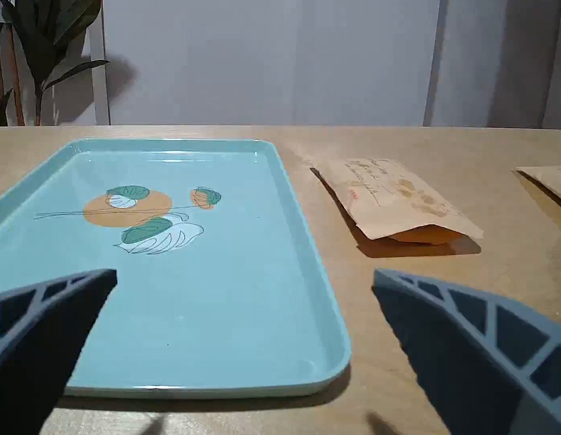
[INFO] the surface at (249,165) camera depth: 40.9 cm.
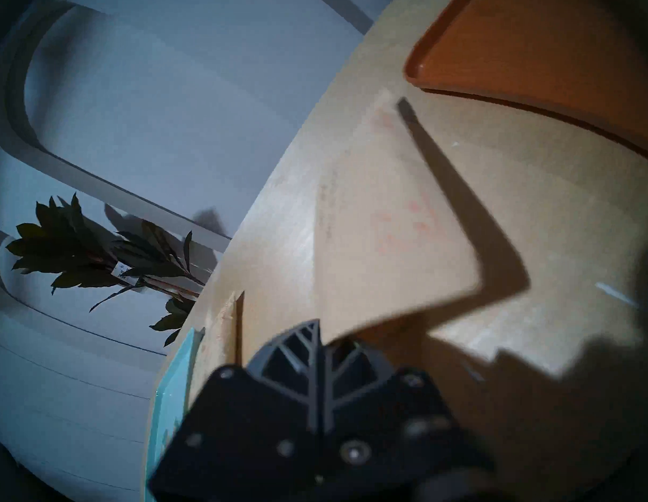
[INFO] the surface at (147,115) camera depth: 115.0 cm.
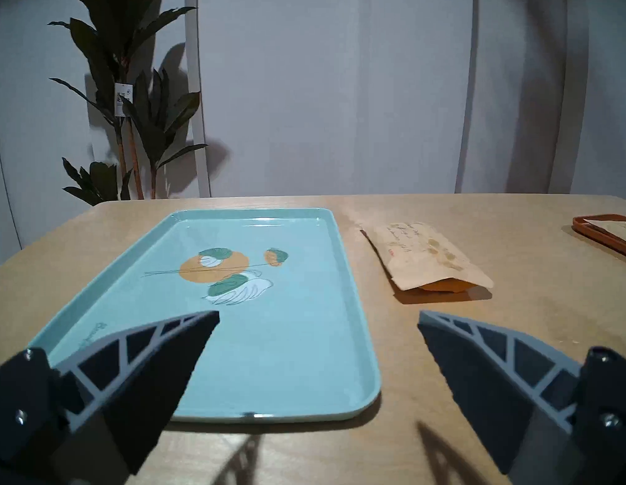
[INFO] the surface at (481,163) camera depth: 169.0 cm.
